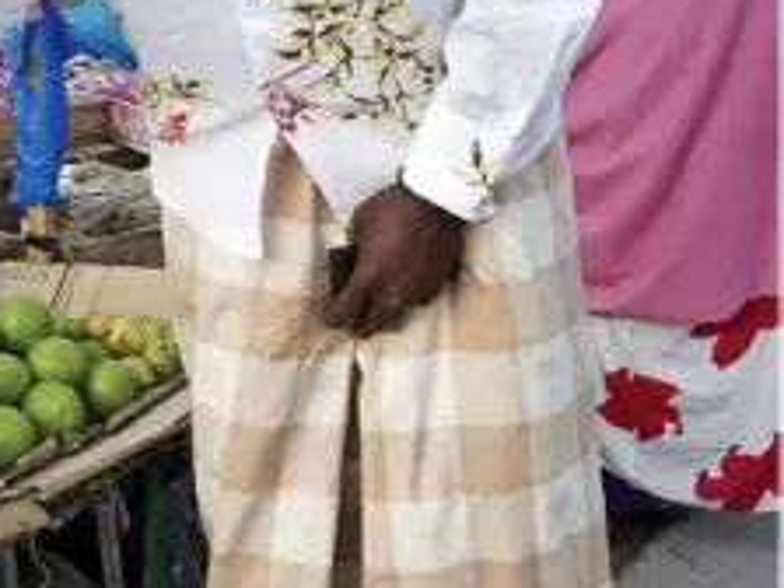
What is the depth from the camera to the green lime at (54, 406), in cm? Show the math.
Edges: (22, 408), (86, 408)
Actual span across the line of sight: about 9.2 cm
Span in the image = 86 - 22 = 64 px
Focal length: about 1910 px
Distance from the camera = focal length * actual span / span in the image = 1910 * 9.2 / 64 = 274.6 cm
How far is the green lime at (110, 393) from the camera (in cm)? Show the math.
Edges: (87, 406), (138, 375)
Actual span across the line of sight: about 9.0 cm
Span in the image = sqrt((138 - 87)^2 + (406 - 375)^2) = 60 px
Distance from the camera = focal length * actual span / span in the image = 1910 * 9.0 / 60 = 286.5 cm
